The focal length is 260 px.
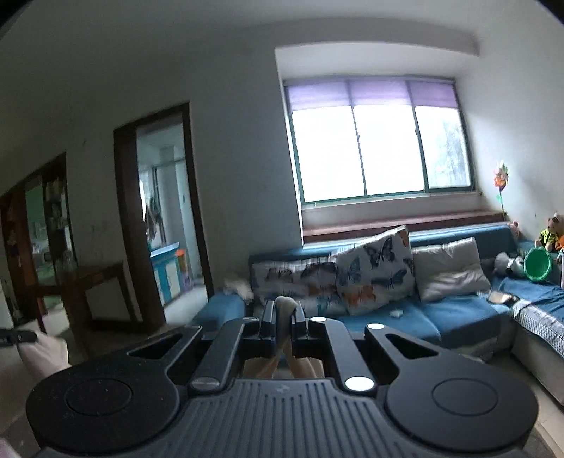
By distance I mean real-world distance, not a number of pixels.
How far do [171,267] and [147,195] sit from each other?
3.901 ft

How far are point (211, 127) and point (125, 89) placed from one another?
1.182 meters

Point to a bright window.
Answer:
(377, 152)

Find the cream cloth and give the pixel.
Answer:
(44, 352)

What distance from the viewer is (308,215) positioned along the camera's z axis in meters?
2.538

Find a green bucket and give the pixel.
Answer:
[538,264]

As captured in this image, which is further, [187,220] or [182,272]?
[187,220]

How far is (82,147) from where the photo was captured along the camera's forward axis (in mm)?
2103

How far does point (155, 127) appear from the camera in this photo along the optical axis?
2.092 metres

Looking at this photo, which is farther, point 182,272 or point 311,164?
point 182,272

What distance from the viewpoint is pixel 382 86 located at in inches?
92.66

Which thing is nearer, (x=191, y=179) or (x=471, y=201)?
(x=191, y=179)

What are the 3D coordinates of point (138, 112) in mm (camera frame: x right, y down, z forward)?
(-1365, -1264, 1980)

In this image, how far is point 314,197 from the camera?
2.665 m

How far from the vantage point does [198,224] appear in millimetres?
2074

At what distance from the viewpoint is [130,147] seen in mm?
2183

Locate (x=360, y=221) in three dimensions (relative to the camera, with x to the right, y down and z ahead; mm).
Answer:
(756, -234, 2475)

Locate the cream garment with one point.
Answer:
[284, 307]

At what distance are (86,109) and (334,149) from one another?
2838 mm

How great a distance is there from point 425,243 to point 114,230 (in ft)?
9.118

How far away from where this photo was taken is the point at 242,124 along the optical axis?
1917mm
